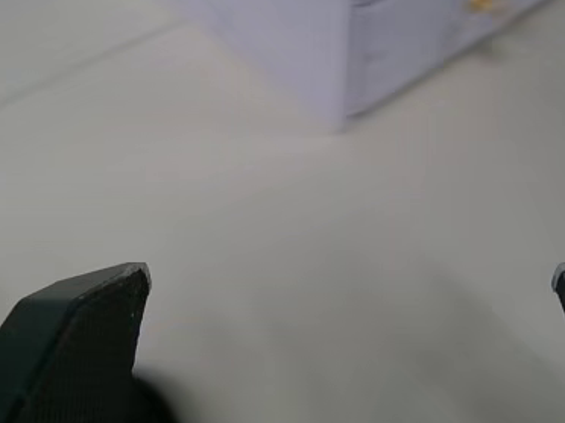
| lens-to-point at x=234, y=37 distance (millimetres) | 298 |
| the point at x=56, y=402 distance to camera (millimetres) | 65 |
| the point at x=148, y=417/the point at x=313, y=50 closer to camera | point at x=148, y=417 |
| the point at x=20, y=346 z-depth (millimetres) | 66 |
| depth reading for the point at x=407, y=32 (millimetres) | 260 |
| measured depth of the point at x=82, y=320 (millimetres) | 73 |
